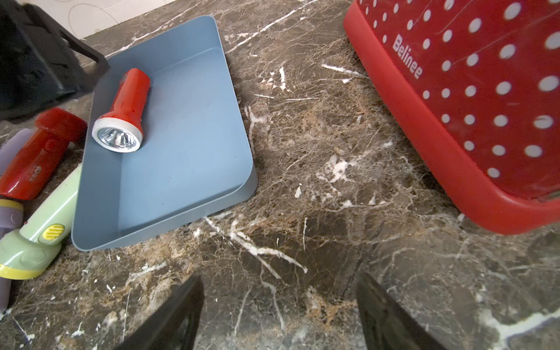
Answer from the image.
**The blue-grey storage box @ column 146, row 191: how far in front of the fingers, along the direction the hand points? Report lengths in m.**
0.139 m

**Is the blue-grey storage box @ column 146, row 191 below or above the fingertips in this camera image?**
above

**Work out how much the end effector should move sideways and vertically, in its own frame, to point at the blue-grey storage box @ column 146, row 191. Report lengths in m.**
0.161 m left; 0.035 m down

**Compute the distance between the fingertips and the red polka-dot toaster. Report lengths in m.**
0.169 m

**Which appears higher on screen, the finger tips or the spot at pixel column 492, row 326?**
the finger tips

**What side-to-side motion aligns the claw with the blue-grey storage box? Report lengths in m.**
0.161 m left

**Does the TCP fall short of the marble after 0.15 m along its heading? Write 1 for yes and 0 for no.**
0

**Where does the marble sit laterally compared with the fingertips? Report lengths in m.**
0.065 m right

